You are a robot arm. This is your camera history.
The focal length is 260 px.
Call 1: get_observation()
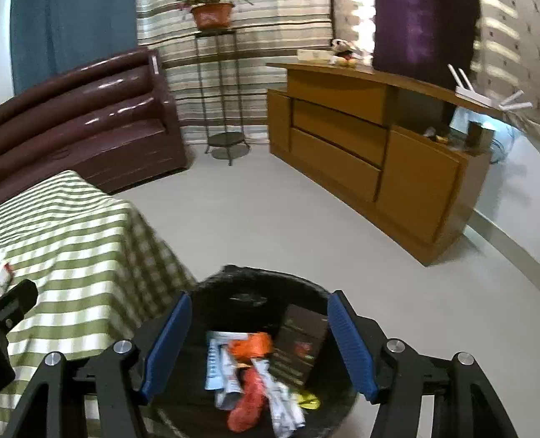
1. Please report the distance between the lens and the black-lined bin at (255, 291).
12.1 inches or so.
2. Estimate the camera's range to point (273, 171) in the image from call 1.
Close to 64.6 inches.
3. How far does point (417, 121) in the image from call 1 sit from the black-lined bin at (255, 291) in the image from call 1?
approx 39.9 inches
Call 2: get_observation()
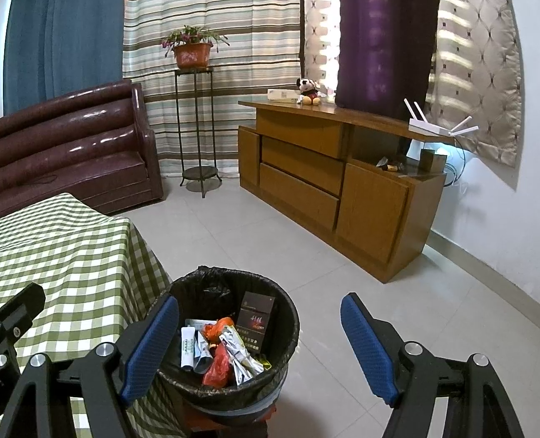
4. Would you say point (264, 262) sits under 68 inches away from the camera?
yes
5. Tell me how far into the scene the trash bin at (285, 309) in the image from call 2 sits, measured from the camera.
13.9 inches, roughly.
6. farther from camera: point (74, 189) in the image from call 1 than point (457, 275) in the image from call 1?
no
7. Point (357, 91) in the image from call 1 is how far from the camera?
It's about 35.7 inches away.
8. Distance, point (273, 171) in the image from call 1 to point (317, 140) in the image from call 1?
~16.5 inches
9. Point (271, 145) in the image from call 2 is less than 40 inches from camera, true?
no
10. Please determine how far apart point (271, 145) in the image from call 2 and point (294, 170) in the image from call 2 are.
About 9.3 inches.
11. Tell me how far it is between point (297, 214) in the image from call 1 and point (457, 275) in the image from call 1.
Approximately 32.5 inches.
